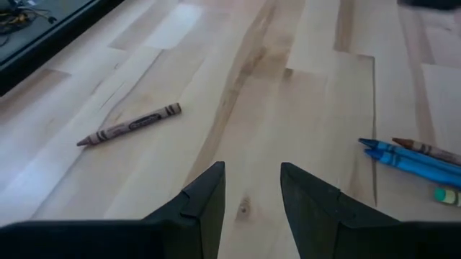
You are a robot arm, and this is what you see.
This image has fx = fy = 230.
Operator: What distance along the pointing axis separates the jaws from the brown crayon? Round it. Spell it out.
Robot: Four inches
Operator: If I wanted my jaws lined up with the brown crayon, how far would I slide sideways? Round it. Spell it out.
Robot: Four inches to the left
